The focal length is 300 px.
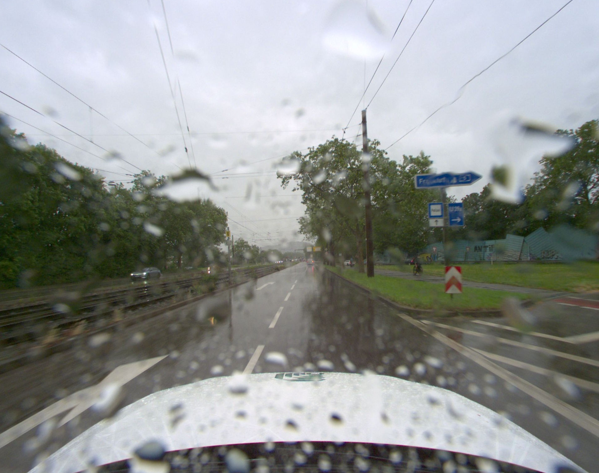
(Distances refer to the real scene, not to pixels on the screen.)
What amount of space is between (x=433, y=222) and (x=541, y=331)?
251 inches

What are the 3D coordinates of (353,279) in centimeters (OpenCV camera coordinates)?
(336, 271, 1875)

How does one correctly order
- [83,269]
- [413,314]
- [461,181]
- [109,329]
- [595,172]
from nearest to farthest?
[109,329] < [413,314] < [461,181] < [83,269] < [595,172]

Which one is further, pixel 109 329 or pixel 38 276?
pixel 38 276

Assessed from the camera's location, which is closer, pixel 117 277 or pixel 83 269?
pixel 83 269

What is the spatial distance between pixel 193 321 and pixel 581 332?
832 centimetres

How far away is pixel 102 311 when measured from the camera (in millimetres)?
10075

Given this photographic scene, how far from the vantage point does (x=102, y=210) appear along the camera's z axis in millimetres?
36693

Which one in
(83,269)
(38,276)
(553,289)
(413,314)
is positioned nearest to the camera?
(413,314)

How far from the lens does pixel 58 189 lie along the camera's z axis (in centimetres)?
3306

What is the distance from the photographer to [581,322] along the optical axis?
6.72 m

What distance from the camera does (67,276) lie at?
3256cm

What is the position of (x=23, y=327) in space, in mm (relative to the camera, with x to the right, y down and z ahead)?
(-7161, 2334, 7568)

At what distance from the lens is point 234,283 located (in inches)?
728

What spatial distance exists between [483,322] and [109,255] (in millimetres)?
45308

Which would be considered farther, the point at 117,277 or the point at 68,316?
the point at 117,277

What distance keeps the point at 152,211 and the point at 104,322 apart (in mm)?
50621

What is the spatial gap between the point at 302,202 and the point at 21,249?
89.9ft

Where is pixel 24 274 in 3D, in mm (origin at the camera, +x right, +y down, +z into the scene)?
(-25468, 3469, 27352)

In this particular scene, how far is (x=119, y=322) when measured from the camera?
22.5 ft

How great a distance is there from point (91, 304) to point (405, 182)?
13.0 meters

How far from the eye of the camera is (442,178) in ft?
39.2

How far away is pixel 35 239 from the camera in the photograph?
30.1 meters
